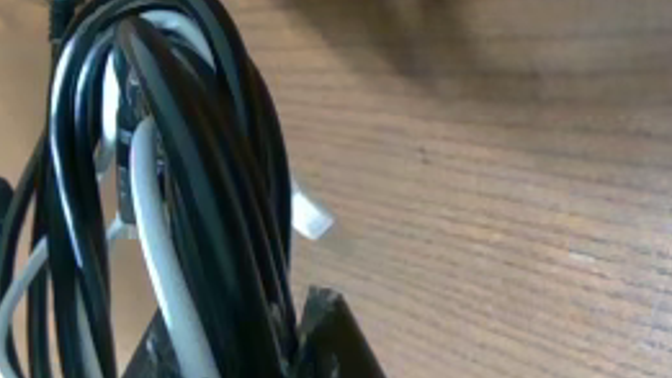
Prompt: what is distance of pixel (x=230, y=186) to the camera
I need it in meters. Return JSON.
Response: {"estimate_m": 0.09}

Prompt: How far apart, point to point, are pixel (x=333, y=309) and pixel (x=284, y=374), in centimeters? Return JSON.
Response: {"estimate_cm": 1}

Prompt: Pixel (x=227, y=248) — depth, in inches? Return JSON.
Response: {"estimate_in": 3}

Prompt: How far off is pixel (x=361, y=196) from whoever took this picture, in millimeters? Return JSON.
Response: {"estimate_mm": 205}

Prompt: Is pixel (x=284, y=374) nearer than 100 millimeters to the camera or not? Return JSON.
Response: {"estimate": true}

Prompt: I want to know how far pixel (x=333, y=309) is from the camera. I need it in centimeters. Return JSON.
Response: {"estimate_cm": 9}

